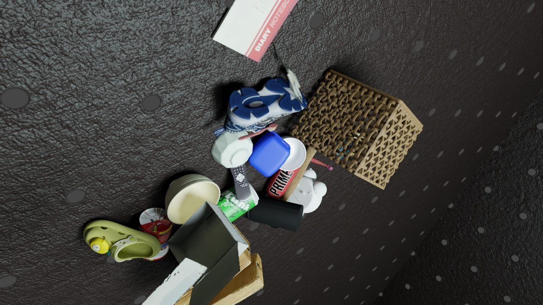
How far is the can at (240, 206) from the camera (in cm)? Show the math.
Edges: (222, 211), (253, 188)
Real span across the line of sight ≈ 11.6 cm
Span in the image = √((253 - 222)² + (211 - 188)²) = 39 px
Focal length ≈ 390 px
Distance = focal length × real span / span in the image = 390 × 11.6 / 39 = 116.0 cm
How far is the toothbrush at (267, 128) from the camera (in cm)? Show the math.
Edges: (238, 138), (277, 125)
Real span across the line of sight ≈ 11.0 cm
Span in the image = √((277 - 238)² + (138 - 125)²) = 41 px
Distance = focal length × real span / span in the image = 390 × 11.0 / 41 = 104.6 cm
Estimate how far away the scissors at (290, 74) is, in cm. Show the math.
Edges: (274, 43), (298, 100)
Real span across the line of sight ≈ 15.7 cm
Span in the image = √((298 - 274)² + (100 - 43)²) = 62 px
Distance = focal length × real span / span in the image = 390 × 15.7 / 62 = 98.8 cm
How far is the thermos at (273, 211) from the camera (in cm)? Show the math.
Edges: (246, 212), (300, 225)
Real span across the line of sight ≈ 17.6 cm
Span in the image = √((300 - 246)² + (225 - 212)²) = 56 px
Distance = focal length × real span / span in the image = 390 × 17.6 / 56 = 122.6 cm
